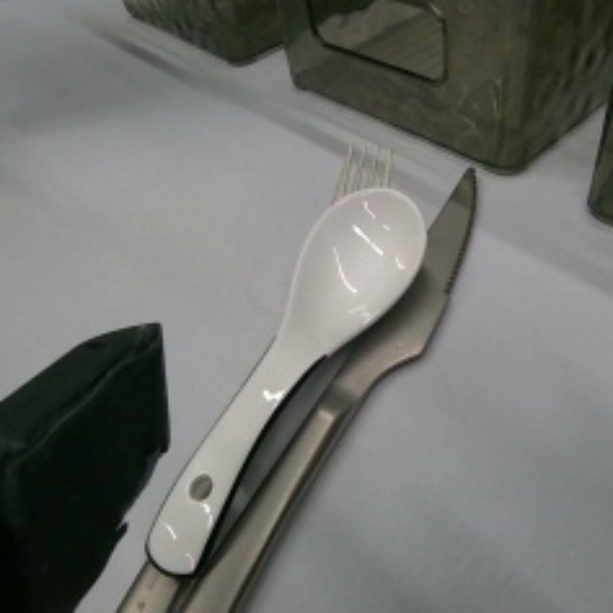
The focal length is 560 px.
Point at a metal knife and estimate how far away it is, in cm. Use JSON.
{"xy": [389, 347], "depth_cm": 18.1}
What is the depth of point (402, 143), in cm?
25.9
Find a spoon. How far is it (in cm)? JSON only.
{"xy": [360, 254], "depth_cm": 19.1}
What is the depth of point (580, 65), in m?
0.228
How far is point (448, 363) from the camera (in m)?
0.175
